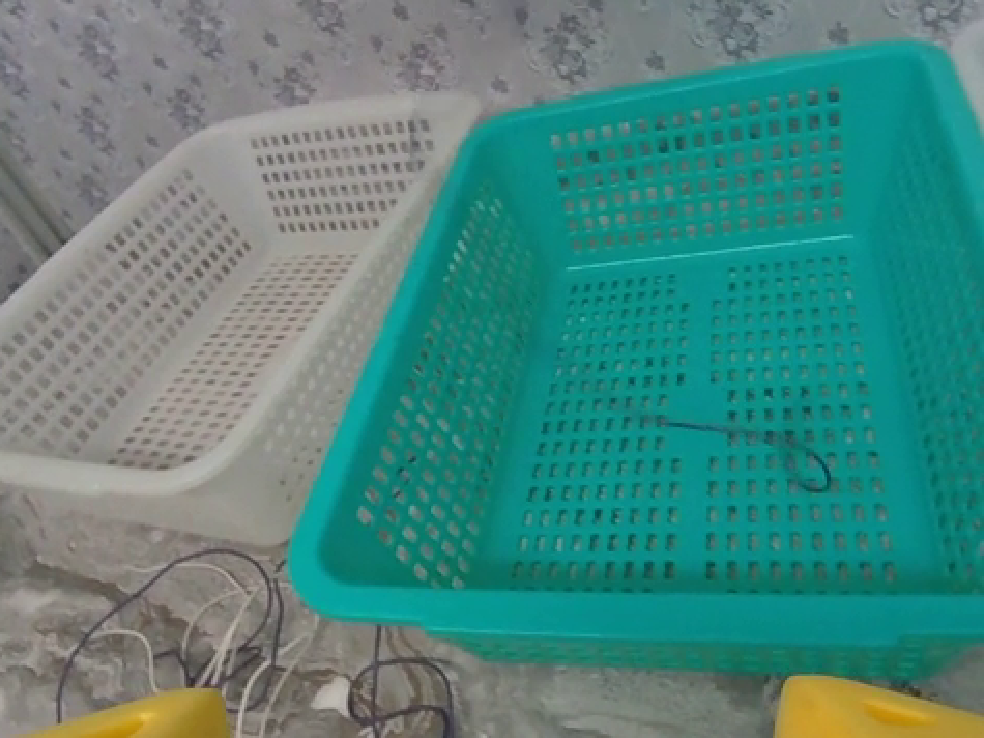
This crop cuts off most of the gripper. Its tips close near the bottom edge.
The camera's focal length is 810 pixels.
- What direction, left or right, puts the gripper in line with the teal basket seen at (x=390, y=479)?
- Hmm, left.
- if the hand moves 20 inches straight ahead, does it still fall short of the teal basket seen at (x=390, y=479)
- No.
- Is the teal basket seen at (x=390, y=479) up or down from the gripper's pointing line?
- Shift down.
